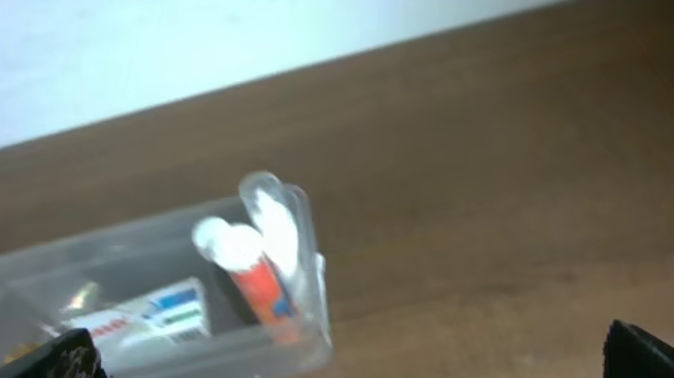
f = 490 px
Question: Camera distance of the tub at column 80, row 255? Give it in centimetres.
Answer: It's roughly 44.1 centimetres from the lens.

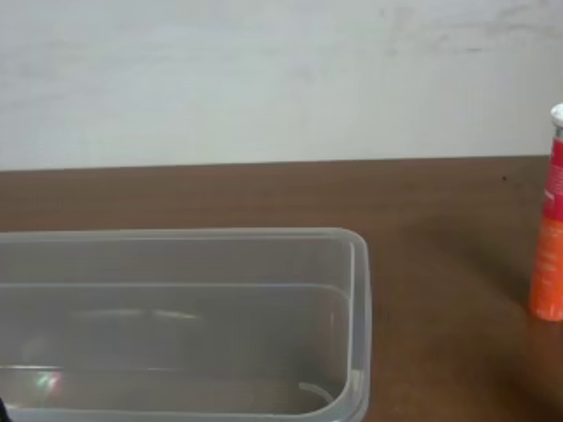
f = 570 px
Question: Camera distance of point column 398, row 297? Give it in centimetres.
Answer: It's roughly 40.3 centimetres from the lens.

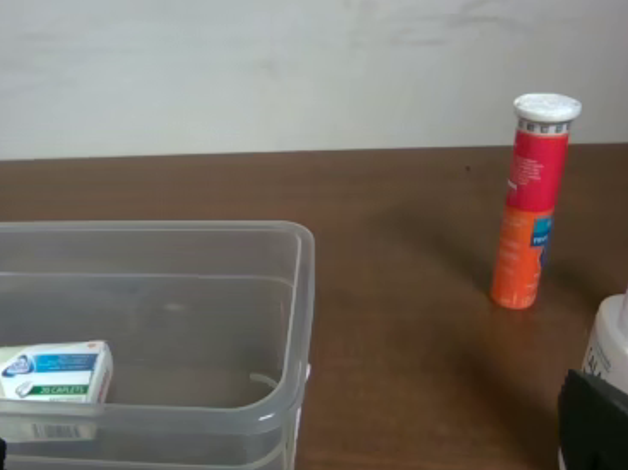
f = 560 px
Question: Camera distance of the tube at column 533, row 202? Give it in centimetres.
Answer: It's roughly 34.9 centimetres from the lens.

